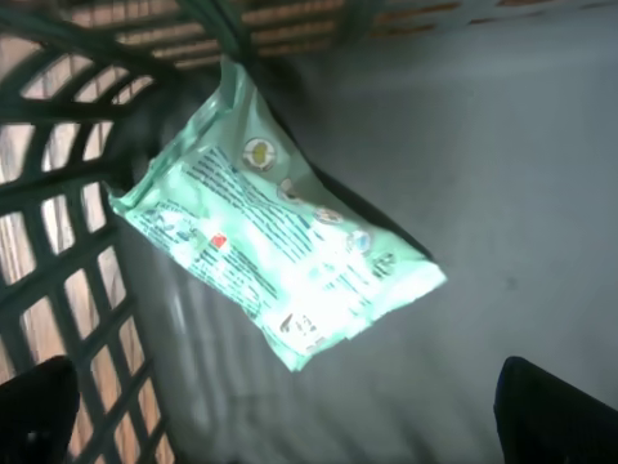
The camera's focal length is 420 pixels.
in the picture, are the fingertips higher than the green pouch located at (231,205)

no

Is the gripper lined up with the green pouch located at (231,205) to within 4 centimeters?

yes

